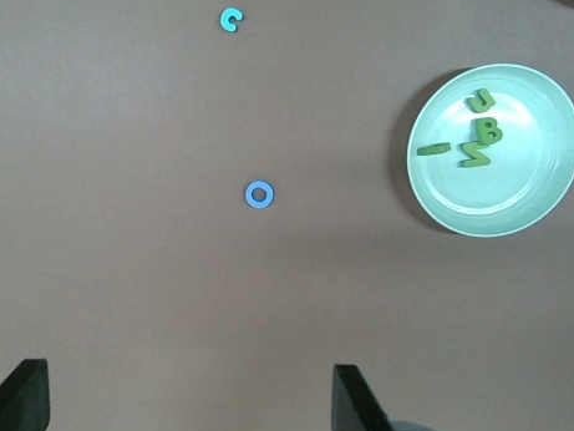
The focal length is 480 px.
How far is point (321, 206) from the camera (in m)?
0.589
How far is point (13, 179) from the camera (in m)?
0.588
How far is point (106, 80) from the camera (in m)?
0.565
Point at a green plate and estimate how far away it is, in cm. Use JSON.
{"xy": [498, 198], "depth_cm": 57.6}
